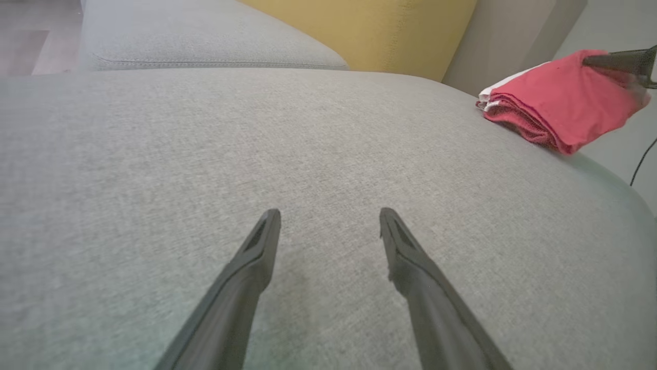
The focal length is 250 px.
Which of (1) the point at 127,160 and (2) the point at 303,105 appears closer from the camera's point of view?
(1) the point at 127,160

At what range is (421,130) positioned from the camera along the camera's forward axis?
0.248 m

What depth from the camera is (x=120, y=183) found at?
0.116 m

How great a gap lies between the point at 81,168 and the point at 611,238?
15.11 inches

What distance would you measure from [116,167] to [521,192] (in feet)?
0.944

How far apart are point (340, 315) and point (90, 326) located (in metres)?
0.084

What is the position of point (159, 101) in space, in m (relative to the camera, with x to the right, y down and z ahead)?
(-0.126, -0.071, 0.183)

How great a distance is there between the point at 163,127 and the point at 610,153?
45.70 inches

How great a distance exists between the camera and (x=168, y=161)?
0.134 m

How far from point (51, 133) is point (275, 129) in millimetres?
128

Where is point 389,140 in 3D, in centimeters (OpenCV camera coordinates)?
(5.1, -4.8, 21.2)

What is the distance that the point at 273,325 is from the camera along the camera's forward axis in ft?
0.296

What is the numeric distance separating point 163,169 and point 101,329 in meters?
0.079

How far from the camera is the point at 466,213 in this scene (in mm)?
167

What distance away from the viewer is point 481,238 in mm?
154

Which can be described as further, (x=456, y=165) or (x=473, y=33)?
(x=473, y=33)

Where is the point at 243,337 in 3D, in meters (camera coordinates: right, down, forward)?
(-0.024, 0.039, 0.069)

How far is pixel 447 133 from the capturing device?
0.855 ft

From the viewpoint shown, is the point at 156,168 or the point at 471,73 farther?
the point at 471,73

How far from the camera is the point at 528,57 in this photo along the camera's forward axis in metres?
0.646

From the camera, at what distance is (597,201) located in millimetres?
253

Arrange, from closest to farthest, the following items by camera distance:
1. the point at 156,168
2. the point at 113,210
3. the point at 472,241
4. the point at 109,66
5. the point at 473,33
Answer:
the point at 113,210
the point at 156,168
the point at 472,241
the point at 109,66
the point at 473,33

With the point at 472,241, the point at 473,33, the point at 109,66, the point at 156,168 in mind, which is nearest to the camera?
the point at 156,168
